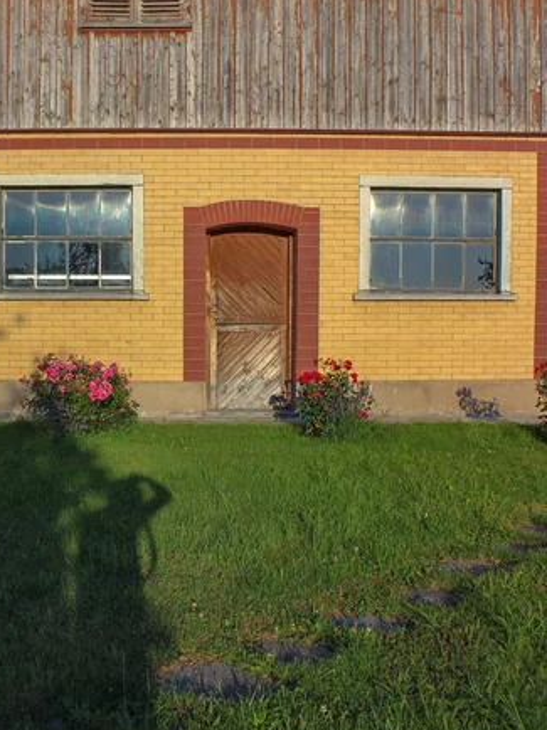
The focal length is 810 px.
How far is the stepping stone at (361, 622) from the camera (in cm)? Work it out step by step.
Edge pixels: (330, 621), (401, 625)
Physical size ≈ 34.7 cm
Size in the image = √((401 - 330)² + (625 - 621)²) = 71 px
Distance from the camera = focal length · physical size / size in the image = 810 · 34.7 / 71 = 395.9 cm
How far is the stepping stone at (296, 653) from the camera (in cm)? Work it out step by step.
Edge pixels: (261, 650), (332, 652)
Physical size ≈ 32.2 cm
Size in the image = √((332 - 261)² + (652 - 650)²) = 71 px
Distance from the camera = focal length · physical size / size in the image = 810 · 32.2 / 71 = 367.4 cm
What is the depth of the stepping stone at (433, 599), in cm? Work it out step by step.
Edge pixels: (409, 597), (458, 599)
Physical size ≈ 25.7 cm
Size in the image = √((458 - 409)² + (599 - 597)²) = 49 px
Distance from the camera = focal length · physical size / size in the image = 810 · 25.7 / 49 = 424.8 cm
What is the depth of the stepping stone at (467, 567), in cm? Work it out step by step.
Edge pixels: (441, 568), (496, 568)
Physical size ≈ 31.7 cm
Size in the image = 496 - 441 = 55 px
Distance from the camera = focal length · physical size / size in the image = 810 · 31.7 / 55 = 466.9 cm
